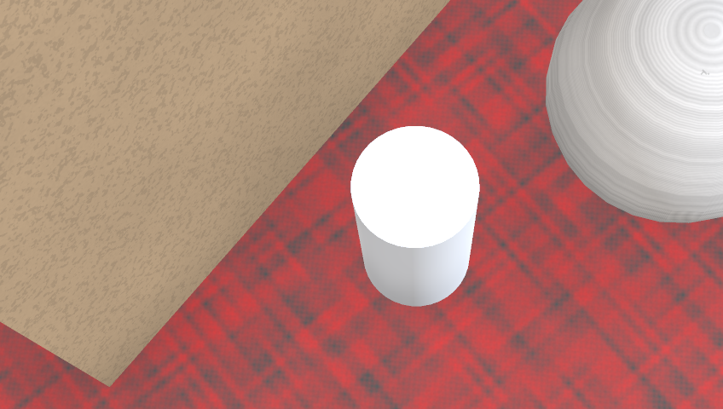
Q1. Of the cylinder at (415,213) and pixel (97,114), which lies nearer to the camera?
A1. pixel (97,114)

Q2. How far is the cylinder at (415,213) located from pixel (370,160)?
A2. 1.7 cm

Q3. what's the real distance pixel (353,244) to pixel (687,212)
A3. 9.7 cm

Q4. In terms of distance to the camera, which is greater: pixel (370,160) or pixel (353,244)?
A4. pixel (353,244)

Q5. How far does pixel (110,325) lie from the point of view of this shot?
A5. 30.7 cm

Q6. What is the depth value of pixel (687,212)?
A6. 30.4 cm

